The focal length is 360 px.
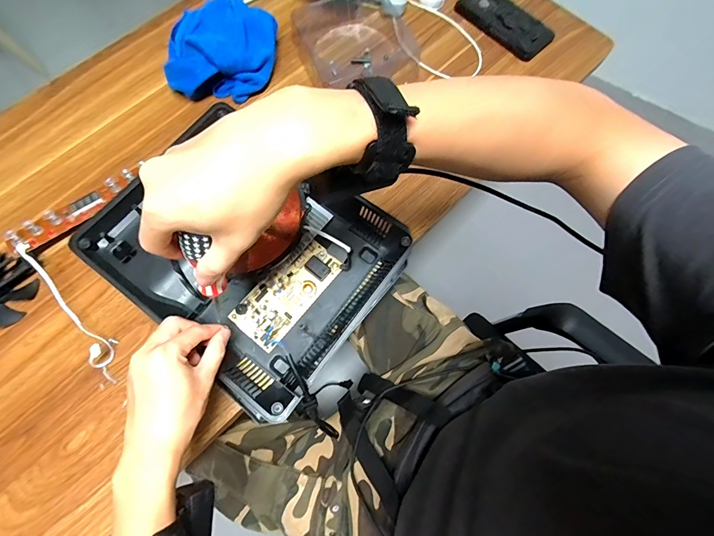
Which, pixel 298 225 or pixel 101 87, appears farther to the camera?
pixel 101 87

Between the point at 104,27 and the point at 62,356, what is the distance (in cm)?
243.7

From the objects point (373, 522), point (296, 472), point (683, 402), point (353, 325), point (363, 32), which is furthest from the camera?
point (363, 32)

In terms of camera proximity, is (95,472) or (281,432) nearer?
(95,472)

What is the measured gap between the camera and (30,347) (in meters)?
0.465

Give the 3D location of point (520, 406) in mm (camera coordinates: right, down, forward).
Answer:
(172, 146, 379)

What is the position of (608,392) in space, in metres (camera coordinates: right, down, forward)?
(0.197, 0.097, 0.281)

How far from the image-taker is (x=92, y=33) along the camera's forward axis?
205.8cm

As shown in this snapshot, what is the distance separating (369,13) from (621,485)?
2.471 ft

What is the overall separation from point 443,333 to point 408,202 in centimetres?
23.0

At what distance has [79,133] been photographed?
56.4 cm

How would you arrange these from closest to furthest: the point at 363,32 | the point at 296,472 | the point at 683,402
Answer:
the point at 683,402, the point at 296,472, the point at 363,32

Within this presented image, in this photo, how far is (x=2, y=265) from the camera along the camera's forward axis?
1.599ft

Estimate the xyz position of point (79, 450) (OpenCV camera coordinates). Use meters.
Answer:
(-0.328, 0.216, 0.426)

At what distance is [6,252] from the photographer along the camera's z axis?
0.485 m

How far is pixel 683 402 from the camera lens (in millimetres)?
227

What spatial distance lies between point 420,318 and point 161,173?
0.487 metres

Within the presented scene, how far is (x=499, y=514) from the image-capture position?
0.283 metres

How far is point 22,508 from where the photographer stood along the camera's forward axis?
0.410 metres

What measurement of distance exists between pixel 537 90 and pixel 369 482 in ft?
1.767

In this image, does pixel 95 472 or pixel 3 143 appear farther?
pixel 3 143

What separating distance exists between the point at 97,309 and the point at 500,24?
79.7 cm

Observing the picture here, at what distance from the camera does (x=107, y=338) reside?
0.466m
